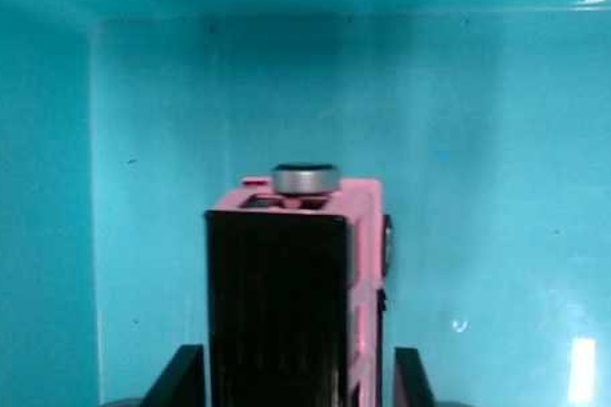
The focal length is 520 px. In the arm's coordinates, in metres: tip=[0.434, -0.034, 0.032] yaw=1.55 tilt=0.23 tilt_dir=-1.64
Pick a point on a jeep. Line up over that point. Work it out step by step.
Jeep: at (292, 331)
Spot straight below the gripper: (301, 372)
Error right in the picture ≈ 0.005 m
Error up in the picture ≈ 0.025 m
Picture right, in the arm's axes = (cos(yaw), sin(yaw)) = (cos(1.55), sin(1.55)) = (0.021, 1.000)
Picture up, in the arm's axes = (-sin(yaw), cos(yaw)) = (-1.000, 0.021)
Move = error right × picture right + error up × picture up = 0.005 × (0.021, 1.000) + 0.025 × (-1.000, 0.021) = (-0.025, 0.006) m
Goal = tip + move = (0.434, -0.034) + (-0.025, 0.006) = (0.409, -0.028) m
Length of the move = √((-0.025)² + 0.006²) = 0.026 m
Lined up to begin with (within 0.02 m)? 0.026 ≥ 0.02, so no
